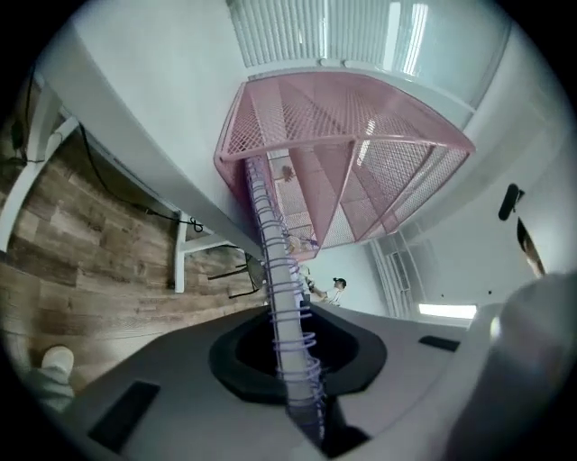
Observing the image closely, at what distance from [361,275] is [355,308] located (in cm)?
84.0

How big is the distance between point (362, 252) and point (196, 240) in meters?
3.614

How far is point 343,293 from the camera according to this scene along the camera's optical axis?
302.0 cm

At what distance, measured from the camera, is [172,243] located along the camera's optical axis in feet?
2.512

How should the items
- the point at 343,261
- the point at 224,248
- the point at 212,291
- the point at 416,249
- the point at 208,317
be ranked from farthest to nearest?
the point at 343,261 > the point at 416,249 > the point at 224,248 > the point at 212,291 > the point at 208,317

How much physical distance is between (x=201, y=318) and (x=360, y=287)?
3.338 meters

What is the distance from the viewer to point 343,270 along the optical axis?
10.502 ft

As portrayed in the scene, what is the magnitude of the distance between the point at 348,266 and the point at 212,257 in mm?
3056

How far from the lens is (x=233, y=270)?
1553 millimetres

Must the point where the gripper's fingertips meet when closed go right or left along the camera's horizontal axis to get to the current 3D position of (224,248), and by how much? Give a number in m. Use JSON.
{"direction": "left", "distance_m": 0.765}

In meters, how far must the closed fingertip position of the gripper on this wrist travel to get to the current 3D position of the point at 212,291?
1.291

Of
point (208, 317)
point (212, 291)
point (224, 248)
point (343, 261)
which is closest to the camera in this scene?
point (208, 317)

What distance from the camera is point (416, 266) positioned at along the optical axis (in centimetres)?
208.5

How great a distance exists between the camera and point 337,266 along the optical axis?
3248 mm

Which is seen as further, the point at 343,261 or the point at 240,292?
the point at 343,261

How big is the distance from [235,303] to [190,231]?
37.30 inches

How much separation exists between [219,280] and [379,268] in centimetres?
337.4

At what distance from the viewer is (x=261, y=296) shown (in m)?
2.289

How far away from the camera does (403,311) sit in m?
2.359

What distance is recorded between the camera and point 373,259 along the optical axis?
10.670ft

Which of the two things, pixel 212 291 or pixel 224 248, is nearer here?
pixel 212 291

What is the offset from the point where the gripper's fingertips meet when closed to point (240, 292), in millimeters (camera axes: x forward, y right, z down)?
(1467, -639, 688)

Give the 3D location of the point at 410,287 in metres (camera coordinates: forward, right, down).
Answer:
(2.317, 2.657, 1.206)

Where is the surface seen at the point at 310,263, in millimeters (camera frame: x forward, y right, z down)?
(3320, 498, 749)

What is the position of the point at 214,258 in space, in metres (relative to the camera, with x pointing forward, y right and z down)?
(1.236, -0.757, 0.253)
